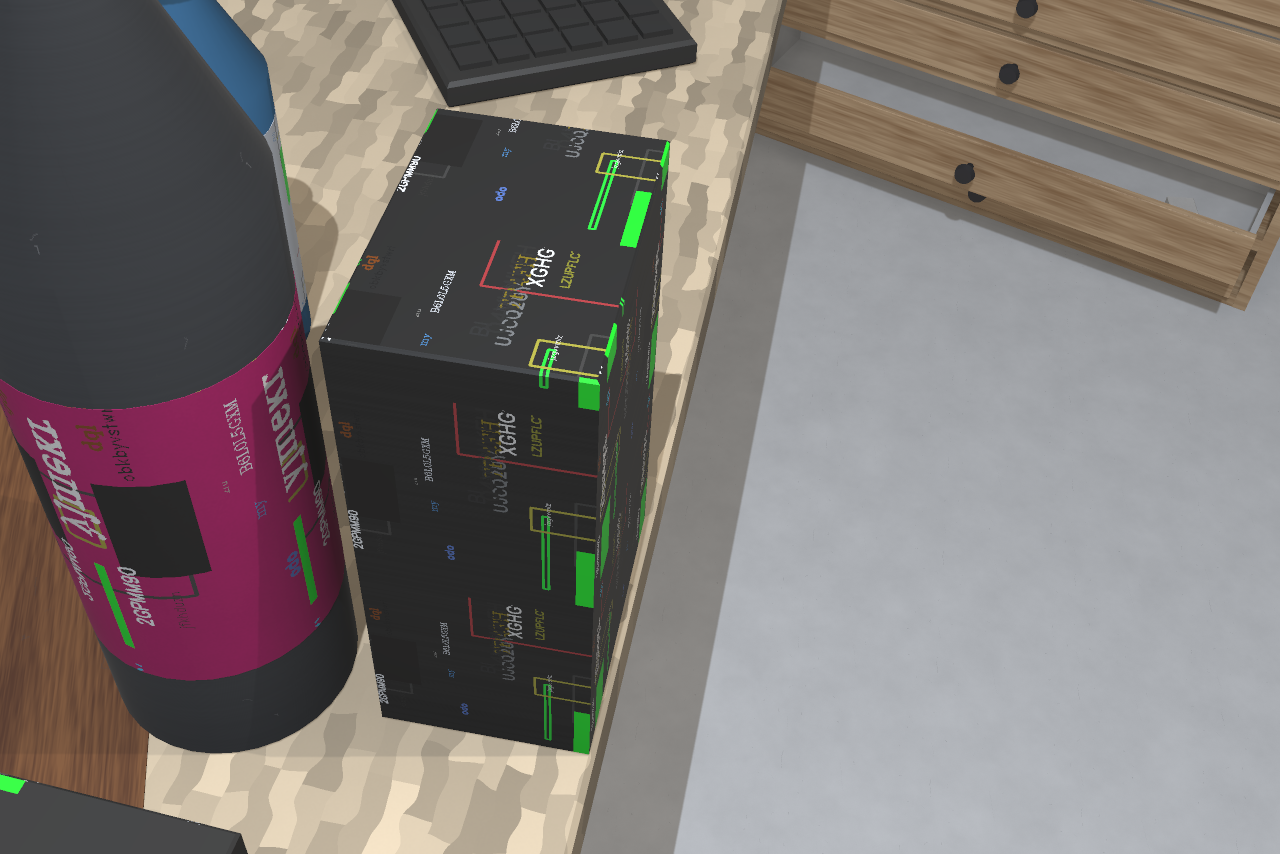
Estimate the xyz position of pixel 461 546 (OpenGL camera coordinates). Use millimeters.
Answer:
(-47, -31, -367)

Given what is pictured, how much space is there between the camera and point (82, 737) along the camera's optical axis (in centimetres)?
42.7

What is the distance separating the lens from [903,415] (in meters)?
1.773

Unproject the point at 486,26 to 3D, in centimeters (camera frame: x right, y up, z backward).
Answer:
(-7.6, 19.9, -69.3)

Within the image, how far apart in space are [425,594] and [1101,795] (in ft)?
3.926

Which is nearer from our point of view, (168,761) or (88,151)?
(88,151)

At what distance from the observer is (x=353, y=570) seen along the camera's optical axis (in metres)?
0.477

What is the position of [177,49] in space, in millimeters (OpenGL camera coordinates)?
(-98, 80, -294)

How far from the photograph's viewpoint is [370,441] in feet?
1.126

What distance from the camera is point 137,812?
30.5 cm

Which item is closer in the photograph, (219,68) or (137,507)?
(137,507)

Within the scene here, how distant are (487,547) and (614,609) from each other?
0.084 meters

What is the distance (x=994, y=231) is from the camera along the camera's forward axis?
2046mm

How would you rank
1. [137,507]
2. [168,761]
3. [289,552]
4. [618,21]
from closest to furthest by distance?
[137,507] → [289,552] → [168,761] → [618,21]

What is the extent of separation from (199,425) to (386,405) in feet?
0.144

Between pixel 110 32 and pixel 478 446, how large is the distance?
0.122 m

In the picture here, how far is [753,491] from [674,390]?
3.739 ft

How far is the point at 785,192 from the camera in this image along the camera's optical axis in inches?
82.29

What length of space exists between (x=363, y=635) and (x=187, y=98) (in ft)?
0.704

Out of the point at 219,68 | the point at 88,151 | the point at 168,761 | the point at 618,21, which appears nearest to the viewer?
the point at 88,151

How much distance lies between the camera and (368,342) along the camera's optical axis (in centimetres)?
32.0

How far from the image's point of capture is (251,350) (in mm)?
328
